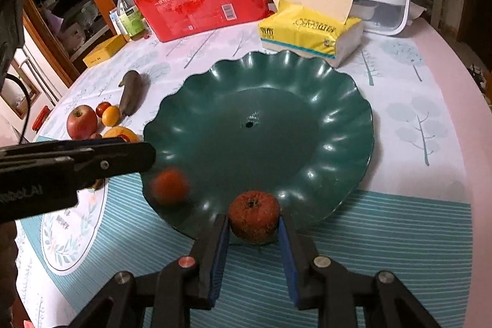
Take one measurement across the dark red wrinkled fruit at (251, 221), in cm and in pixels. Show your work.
True size ≈ 3.0 cm
Edges: (247, 242), (258, 191)
Size in pixels = √((258 − 247)² + (242 − 191)²) = 52 px
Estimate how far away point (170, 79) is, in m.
0.329
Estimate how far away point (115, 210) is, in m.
0.211
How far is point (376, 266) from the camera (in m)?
0.131
